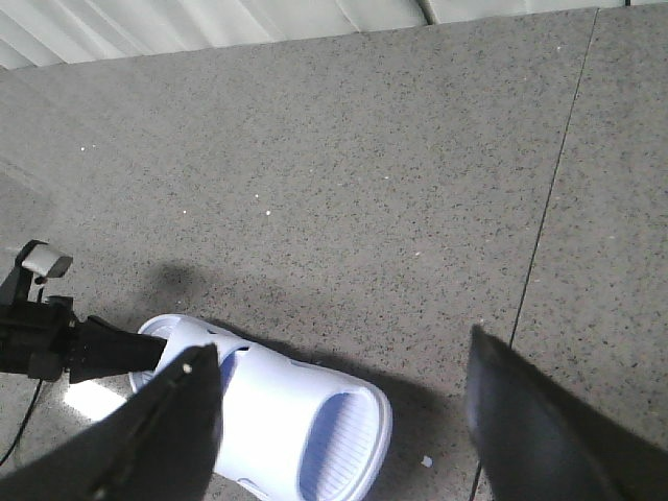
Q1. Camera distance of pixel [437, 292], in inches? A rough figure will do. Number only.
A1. 17

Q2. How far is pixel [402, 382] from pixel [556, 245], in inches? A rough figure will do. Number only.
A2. 6

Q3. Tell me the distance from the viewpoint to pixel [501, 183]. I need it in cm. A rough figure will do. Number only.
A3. 46

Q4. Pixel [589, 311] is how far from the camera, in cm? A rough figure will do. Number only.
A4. 37

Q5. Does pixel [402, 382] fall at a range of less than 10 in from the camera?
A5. nope

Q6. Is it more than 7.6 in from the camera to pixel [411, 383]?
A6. yep

